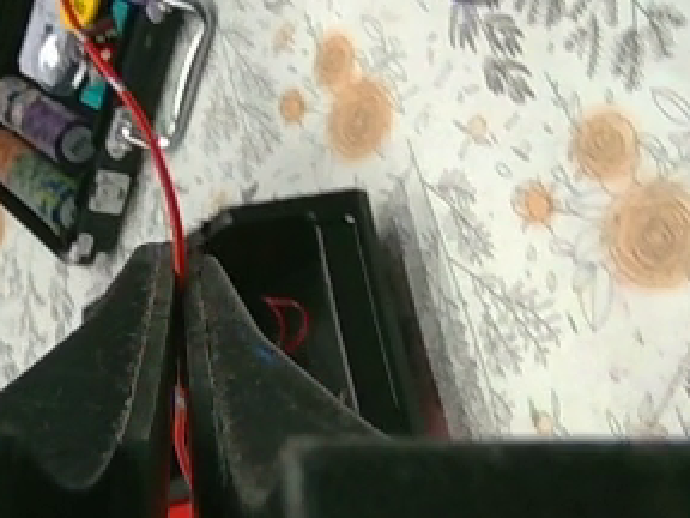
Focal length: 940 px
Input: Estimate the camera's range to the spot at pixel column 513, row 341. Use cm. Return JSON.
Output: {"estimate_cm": 41.9}
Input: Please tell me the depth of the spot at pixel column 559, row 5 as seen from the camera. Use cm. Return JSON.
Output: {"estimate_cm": 41.5}
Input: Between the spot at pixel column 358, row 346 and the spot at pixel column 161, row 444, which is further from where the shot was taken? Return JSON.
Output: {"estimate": "spot at pixel column 358, row 346"}
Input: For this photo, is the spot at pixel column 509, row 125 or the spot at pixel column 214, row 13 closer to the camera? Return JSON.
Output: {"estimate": "spot at pixel column 509, row 125"}
